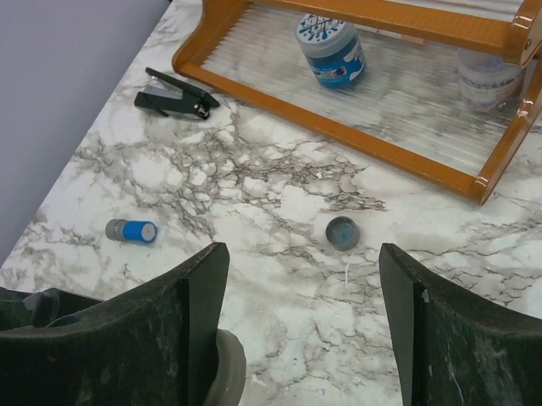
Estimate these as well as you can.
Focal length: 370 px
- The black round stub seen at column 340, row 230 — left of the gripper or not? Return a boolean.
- False
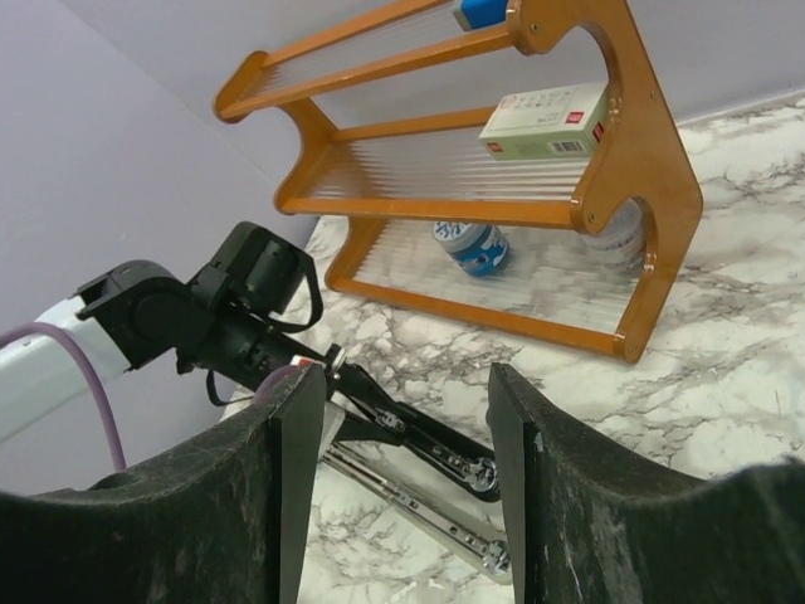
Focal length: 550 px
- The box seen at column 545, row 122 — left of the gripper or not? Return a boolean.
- False
